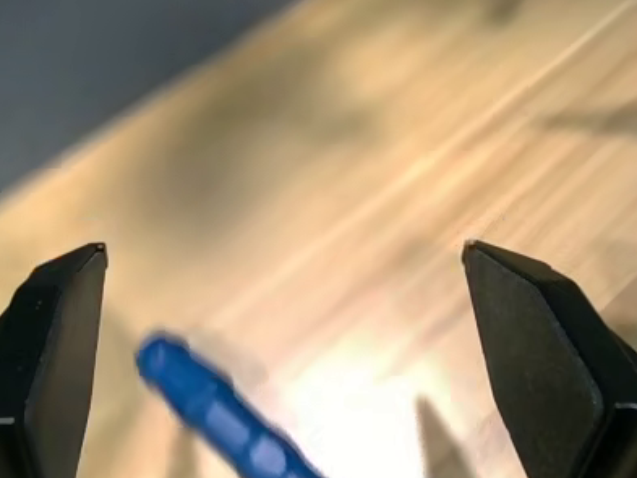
Work out how far the spot at pixel column 20, row 433 is from the camera's viewpoint.
=> about 71 mm
distance from the spot at pixel column 547, row 362 to the spot at pixel column 600, row 376?
=> about 12 mm
Give the depth of the spot at pixel column 547, row 362 relative to the camera.
=> about 100 mm
Along the viewing direction, how far away is the spot at pixel column 600, row 376?
=> about 88 mm
What distance is the spot at pixel column 582, row 412 from the camera at?
=> about 88 mm
I want to know how far the spot at pixel column 631, row 459 is from the camera.
=> about 86 mm
